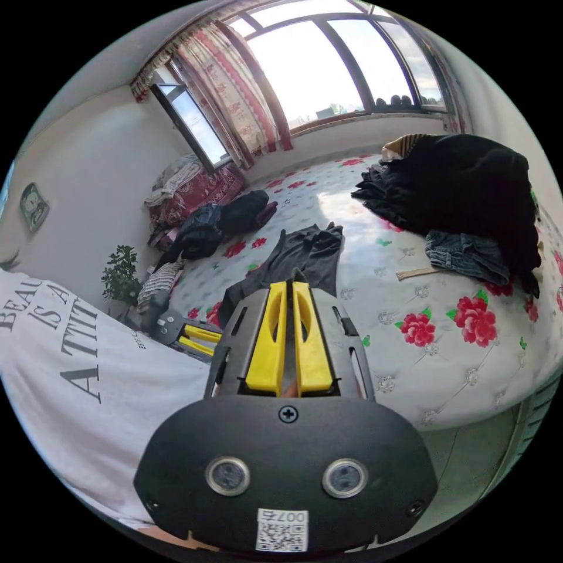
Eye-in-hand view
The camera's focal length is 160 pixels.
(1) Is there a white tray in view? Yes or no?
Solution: no
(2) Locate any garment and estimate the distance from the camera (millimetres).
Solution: (x=307, y=253), 765 millimetres
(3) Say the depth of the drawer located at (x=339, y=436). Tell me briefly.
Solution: No drawer in view, so I can't say.
